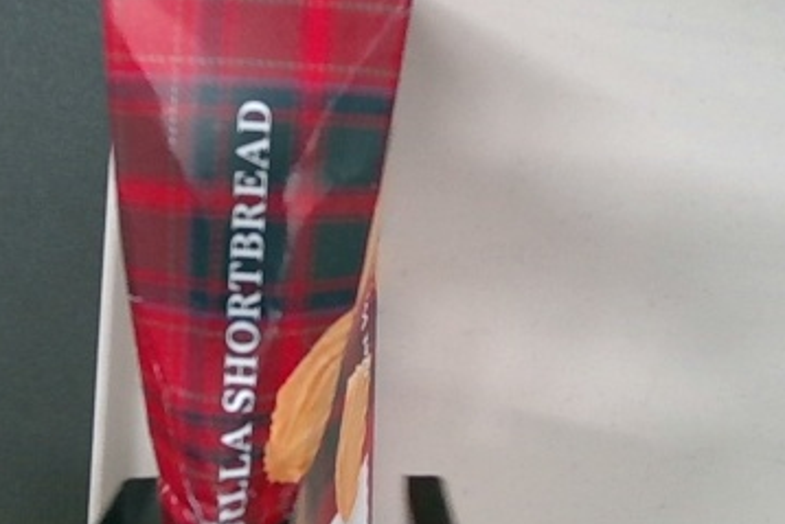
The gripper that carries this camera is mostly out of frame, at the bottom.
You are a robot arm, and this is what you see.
Query: Measure how far the red cookie box seen at (253, 209) is from the gripper's fingertips. Don't use digits.
Result: eight centimetres
Query: Please state the horizontal and vertical adjustment that aligns the gripper's axis with the tray seen at (683, 141). Don't use digits.
Result: right ten centimetres, then up seven centimetres
Query: What's the approach-axis offset to the tray seen at (683, 141) from the fingertips? Don't use digits.
Result: seven centimetres
